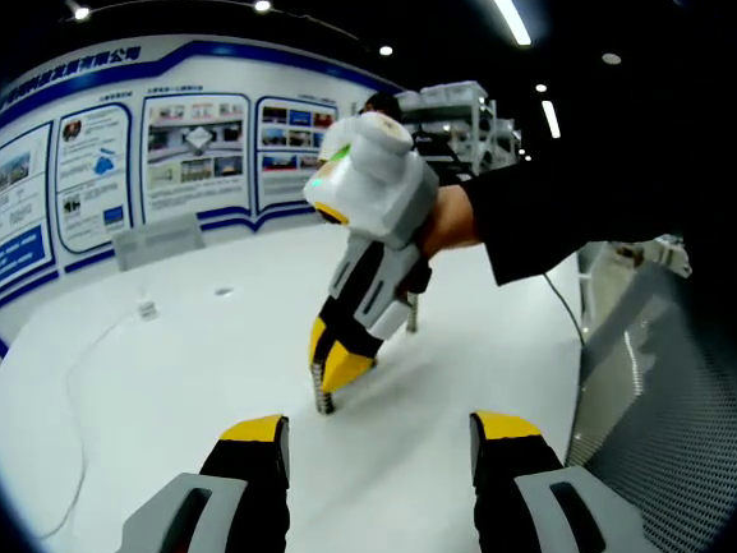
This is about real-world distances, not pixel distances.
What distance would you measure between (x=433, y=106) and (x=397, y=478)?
2748 mm

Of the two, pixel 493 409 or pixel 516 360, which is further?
pixel 516 360

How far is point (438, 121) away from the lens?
2.46m

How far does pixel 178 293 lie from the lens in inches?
19.61

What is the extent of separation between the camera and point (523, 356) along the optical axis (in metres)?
0.29

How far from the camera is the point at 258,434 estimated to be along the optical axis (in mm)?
77

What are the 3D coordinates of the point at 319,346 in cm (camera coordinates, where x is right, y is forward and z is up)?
(-4.2, 22.3, -6.0)

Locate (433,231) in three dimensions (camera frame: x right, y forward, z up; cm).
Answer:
(4.5, 18.3, 3.1)

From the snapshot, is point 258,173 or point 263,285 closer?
point 263,285

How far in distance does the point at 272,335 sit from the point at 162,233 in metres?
0.92

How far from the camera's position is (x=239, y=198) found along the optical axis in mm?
2084

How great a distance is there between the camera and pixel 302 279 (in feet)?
1.88

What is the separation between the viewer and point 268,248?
0.87 meters

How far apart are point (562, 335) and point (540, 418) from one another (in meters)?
0.20

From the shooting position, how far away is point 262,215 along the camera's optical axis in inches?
90.42

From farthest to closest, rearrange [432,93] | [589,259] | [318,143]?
[318,143]
[432,93]
[589,259]

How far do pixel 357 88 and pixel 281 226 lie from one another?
6.093ft

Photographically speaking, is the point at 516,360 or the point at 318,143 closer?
the point at 516,360

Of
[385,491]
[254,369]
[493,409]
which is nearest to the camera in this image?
[385,491]

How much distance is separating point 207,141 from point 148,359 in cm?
211.4

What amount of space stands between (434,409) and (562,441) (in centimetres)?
13.2

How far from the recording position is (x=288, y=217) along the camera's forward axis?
2.50m

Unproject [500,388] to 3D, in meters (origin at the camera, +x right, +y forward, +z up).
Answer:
(0.139, 0.244, -0.118)
